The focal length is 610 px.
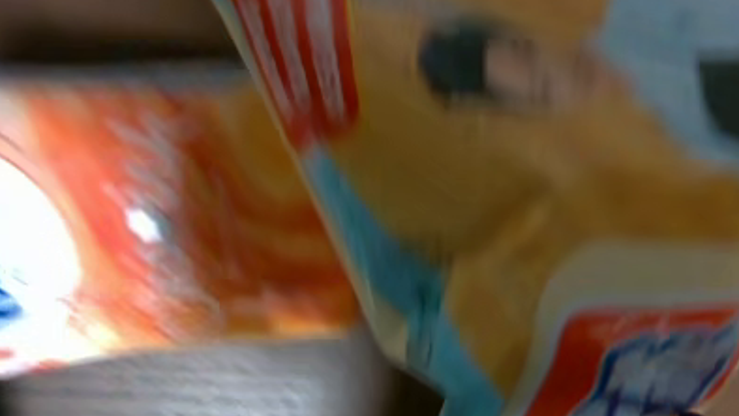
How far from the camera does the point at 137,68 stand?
0.144 m

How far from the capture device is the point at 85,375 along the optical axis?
149mm

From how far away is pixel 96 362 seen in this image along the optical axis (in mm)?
149

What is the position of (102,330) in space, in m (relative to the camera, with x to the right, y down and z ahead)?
(-0.052, 0.024, 0.126)

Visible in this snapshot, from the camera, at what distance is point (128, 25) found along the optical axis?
0.144 metres

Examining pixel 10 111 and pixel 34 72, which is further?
pixel 34 72

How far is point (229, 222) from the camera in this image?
128mm

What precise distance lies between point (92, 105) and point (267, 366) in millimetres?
69

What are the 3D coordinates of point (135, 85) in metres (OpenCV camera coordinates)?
(-0.046, -0.024, 0.131)

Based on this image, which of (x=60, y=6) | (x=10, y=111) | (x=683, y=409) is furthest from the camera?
(x=60, y=6)

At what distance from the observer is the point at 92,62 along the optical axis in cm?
14.4

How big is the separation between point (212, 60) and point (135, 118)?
0.026 meters

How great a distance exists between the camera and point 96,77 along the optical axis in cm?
14.4

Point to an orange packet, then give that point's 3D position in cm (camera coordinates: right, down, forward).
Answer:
(66,218), at (-5.6, 0.2, 12.2)

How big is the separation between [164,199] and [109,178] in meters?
0.010

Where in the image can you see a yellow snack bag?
[554,182]

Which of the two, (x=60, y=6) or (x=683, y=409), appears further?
(x=60, y=6)

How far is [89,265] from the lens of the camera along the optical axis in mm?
123

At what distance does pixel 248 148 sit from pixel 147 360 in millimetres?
59
